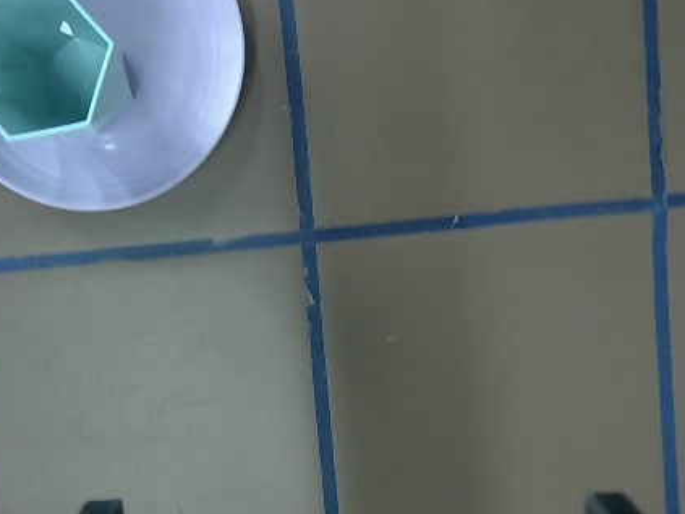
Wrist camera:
**Question:** How far would I have to move to get from the cup at (34, 65) to pixel (463, 360) in a straight line? Round it.
**Answer:** 0.35 m

**Question:** Pixel (127, 412) closer than 0.4 m to the lens?
**Answer:** no

**Question:** the depth at the cup at (34, 65)? Round it.
**Answer:** 0.46 m

**Question:** What's the z-distance of pixel (115, 331) from the camera? Round it.
**Answer:** 0.51 m

**Question:** Depth reading at pixel (178, 441)? Round it.
**Answer:** 0.52 m

**Question:** In this picture, how far from the camera is pixel (358, 461)? Round it.
**Answer:** 0.53 m

**Question:** I need to know: is pixel (42, 333) over 0.6 m from the camera?
**Answer:** no

